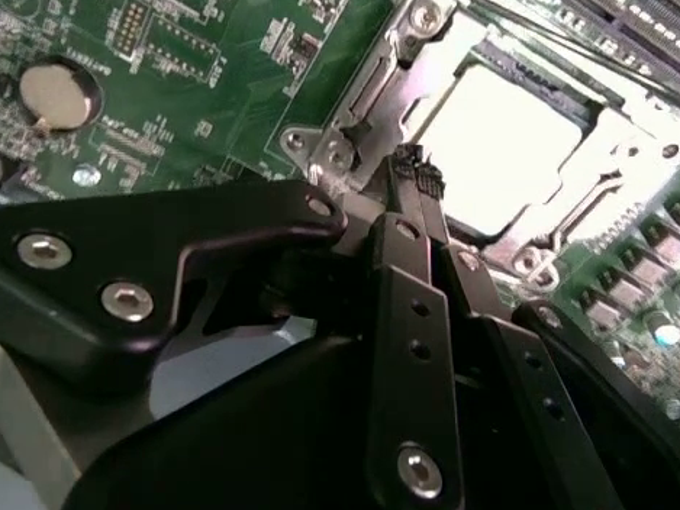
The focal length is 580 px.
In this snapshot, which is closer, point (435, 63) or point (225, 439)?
point (225, 439)

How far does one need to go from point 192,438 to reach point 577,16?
0.136 m

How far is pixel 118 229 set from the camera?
0.082 meters

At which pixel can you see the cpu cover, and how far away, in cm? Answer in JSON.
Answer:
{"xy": [580, 190], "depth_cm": 16.5}

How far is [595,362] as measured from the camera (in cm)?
10.8

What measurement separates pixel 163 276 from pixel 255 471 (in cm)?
2.9

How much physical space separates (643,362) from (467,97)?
12.7cm

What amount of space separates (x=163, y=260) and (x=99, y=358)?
0.018 meters

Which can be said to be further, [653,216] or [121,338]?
[653,216]

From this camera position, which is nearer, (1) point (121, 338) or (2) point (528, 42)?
(1) point (121, 338)

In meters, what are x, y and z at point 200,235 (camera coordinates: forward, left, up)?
(0.089, 0.021, 0.003)

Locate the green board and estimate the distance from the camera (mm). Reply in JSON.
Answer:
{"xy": [189, 38], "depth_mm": 157}

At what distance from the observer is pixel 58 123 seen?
17.0cm

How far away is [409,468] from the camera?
6.5 cm

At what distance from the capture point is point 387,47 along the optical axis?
0.483 feet

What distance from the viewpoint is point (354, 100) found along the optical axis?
0.514 feet

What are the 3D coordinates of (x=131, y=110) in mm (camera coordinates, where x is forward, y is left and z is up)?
(171, 62, 43)

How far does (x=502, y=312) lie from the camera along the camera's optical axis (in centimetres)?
11.2

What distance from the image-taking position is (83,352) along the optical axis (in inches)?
2.68
